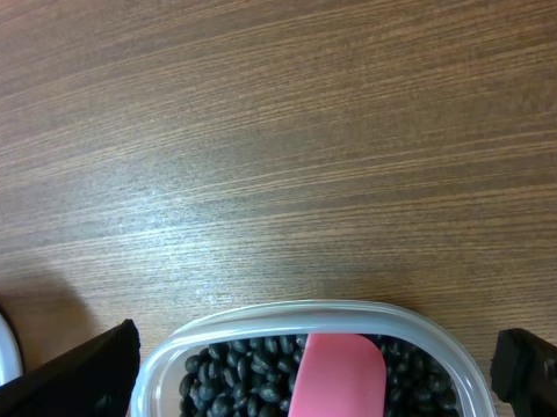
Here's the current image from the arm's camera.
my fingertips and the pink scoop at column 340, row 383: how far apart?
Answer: The pink scoop at column 340, row 383 is 6 centimeters away.
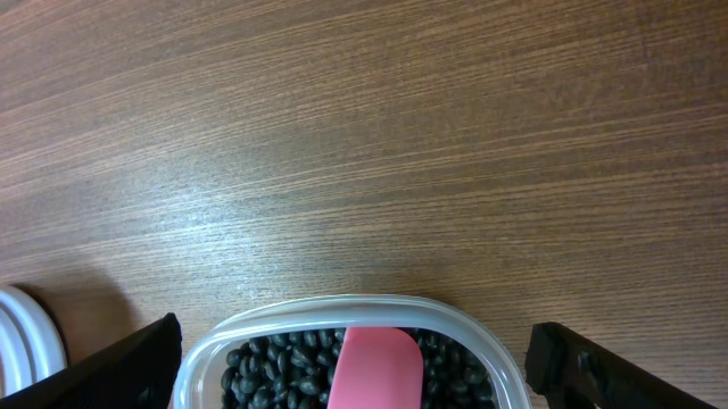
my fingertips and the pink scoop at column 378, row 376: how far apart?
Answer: The pink scoop at column 378, row 376 is 6 centimeters away.
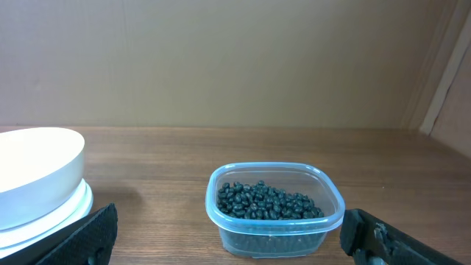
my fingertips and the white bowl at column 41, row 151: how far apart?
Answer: The white bowl at column 41, row 151 is 40 centimeters away.
